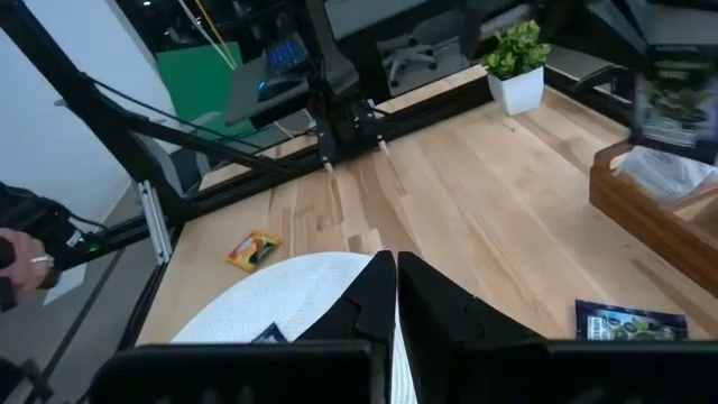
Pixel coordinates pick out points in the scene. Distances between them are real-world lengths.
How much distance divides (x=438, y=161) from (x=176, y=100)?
3.248m

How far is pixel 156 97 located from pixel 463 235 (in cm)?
334.0

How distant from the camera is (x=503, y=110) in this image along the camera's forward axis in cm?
61.4

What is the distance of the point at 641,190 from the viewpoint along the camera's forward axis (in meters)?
0.332

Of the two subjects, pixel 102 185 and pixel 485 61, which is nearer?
pixel 485 61

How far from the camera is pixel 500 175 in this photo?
496mm

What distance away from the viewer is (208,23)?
3032 millimetres

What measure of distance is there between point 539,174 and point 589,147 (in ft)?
0.261

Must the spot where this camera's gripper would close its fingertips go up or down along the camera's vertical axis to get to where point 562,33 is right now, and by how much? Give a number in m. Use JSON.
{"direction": "up", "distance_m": 0.148}

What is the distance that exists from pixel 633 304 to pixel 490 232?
0.152m

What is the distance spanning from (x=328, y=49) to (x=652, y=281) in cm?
51.1

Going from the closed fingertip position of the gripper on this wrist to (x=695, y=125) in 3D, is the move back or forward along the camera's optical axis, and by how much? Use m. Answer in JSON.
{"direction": "forward", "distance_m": 0.130}

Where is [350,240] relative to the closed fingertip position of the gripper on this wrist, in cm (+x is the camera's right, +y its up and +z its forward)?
(-3.2, -3.4, 38.9)

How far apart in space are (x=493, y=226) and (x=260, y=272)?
31.6 cm

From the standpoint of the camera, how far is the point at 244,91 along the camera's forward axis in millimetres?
1077

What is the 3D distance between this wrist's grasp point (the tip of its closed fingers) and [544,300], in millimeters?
286

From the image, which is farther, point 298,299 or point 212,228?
point 212,228

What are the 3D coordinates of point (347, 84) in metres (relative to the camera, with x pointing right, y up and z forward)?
(-0.032, 0.197, 0.608)

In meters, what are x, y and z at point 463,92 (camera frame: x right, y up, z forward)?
(0.187, 0.210, 0.695)

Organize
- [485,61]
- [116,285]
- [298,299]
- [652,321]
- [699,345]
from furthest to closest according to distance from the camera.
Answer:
[116,285] → [485,61] → [298,299] → [652,321] → [699,345]

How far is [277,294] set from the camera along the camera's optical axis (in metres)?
0.461

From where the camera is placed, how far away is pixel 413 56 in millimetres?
3409

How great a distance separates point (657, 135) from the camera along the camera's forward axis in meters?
0.261

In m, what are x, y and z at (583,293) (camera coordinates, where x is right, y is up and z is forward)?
(0.199, -0.083, 0.330)

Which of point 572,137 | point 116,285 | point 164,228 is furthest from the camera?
point 116,285

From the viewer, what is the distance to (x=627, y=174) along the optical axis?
36.5 centimetres
